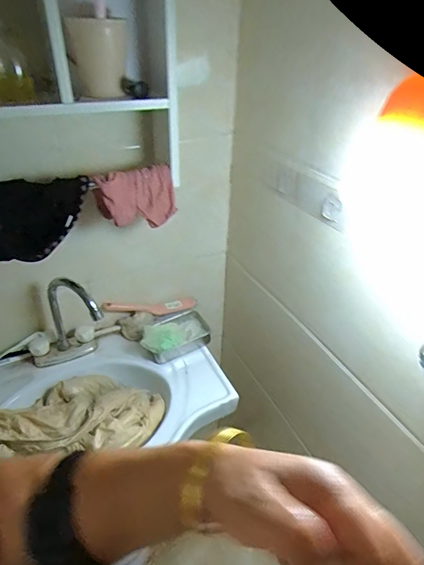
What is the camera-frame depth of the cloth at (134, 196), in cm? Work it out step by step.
Edge pixels: (94, 195), (174, 195)
Real span across the line of sight ≈ 15.1 cm
Span in the image = 174 - 94 = 80 px
Focal length ≈ 380 px
Depth = focal length · real span / span in the image = 380 · 15.1 / 80 = 71.7 cm
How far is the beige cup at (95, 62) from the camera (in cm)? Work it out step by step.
Edge pixels: (95, 18), (95, 99)
Real span across the line of sight ≈ 12.8 cm
Span in the image = 99 - 18 = 81 px
Depth = focal length · real span / span in the image = 380 · 12.8 / 81 = 60.0 cm
